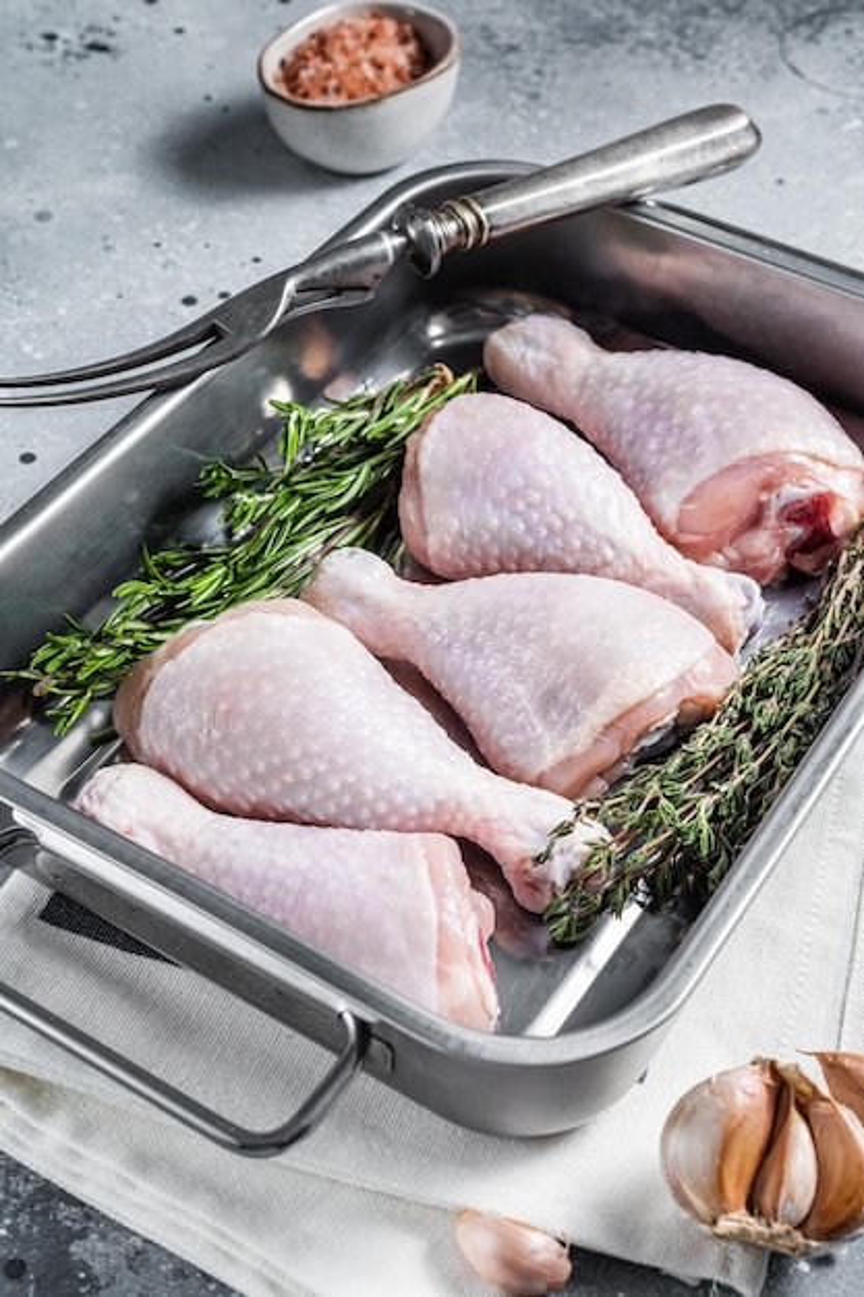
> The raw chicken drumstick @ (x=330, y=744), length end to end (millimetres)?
Approx. 140 mm
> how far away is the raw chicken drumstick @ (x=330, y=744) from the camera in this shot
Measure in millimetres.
Approx. 715 mm
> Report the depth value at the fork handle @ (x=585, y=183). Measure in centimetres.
Approx. 83 cm
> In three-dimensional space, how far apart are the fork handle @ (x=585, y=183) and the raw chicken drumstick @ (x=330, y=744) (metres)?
Approx. 0.23 m
